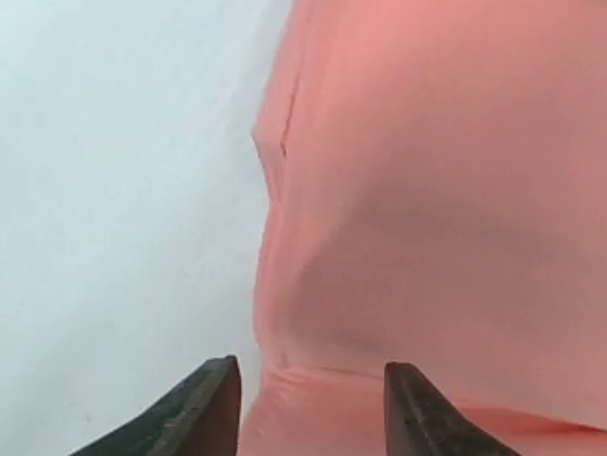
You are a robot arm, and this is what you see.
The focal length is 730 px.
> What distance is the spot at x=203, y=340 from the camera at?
approx. 21.5 cm
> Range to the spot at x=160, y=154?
approx. 20.3 cm
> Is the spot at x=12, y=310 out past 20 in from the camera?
no
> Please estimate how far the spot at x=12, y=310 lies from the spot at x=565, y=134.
approx. 17.8 cm
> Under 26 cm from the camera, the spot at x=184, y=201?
yes
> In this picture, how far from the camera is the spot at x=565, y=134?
approx. 15.8 cm
